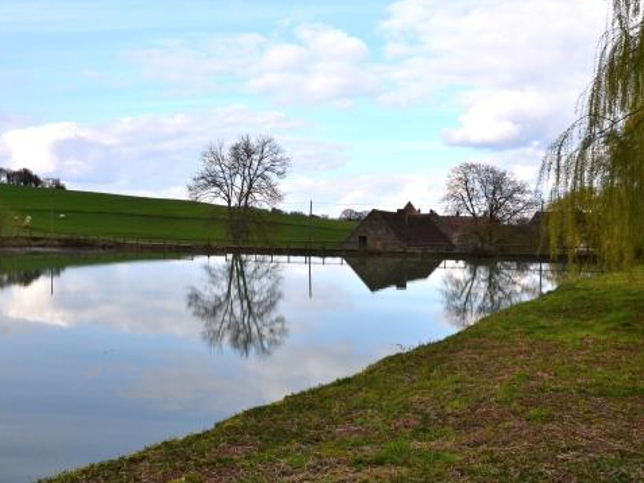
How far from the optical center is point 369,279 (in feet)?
124

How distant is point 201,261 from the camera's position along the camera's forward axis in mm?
50616

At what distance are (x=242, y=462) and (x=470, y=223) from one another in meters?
59.0

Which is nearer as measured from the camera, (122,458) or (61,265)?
(122,458)

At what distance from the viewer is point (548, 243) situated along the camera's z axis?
530 inches

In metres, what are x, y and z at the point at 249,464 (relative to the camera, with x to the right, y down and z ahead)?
(-0.65, 2.01, 6.38)

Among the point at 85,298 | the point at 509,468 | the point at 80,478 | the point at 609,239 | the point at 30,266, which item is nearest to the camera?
the point at 509,468

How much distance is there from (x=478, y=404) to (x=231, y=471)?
3.16 meters

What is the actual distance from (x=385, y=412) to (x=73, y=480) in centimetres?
350

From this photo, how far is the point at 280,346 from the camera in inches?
640

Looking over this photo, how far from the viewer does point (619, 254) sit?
38.1 ft

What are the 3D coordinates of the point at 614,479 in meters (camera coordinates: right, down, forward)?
(2.05, 1.66, 4.99)

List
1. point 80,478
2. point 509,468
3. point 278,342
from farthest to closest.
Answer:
point 278,342, point 80,478, point 509,468

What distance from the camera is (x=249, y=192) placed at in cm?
6290

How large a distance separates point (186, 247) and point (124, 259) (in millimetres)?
12750

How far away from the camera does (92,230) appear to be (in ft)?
253

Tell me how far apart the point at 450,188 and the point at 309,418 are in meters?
57.9

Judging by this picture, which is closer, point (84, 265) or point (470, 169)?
point (84, 265)

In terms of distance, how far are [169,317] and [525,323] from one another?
10348 millimetres

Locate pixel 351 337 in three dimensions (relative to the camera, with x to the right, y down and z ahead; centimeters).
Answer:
(73, 236, 1750)

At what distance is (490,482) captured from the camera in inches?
202

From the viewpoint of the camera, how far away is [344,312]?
22.8 m
